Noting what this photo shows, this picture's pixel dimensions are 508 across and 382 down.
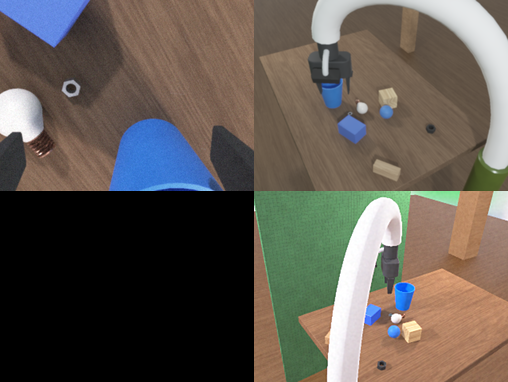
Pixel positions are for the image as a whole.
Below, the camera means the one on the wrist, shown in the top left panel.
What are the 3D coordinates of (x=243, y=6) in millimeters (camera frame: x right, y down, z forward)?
(85, -65, 197)

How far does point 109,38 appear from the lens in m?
0.203

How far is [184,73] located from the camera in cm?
21.5

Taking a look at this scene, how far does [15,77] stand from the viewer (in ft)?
0.696

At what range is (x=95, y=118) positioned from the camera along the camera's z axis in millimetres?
228

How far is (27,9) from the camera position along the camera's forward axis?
15.4 cm

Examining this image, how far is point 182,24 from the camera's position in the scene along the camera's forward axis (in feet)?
0.657

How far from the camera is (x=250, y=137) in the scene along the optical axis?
239mm

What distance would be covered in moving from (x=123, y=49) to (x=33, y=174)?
0.139 m

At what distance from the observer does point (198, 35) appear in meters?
0.204

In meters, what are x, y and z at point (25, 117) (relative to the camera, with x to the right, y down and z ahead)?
(-0.071, 0.015, 0.190)

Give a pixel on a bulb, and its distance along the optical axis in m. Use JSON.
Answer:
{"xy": [22, 119], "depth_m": 0.189}

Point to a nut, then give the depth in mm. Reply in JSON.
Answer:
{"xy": [68, 90], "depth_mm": 214}
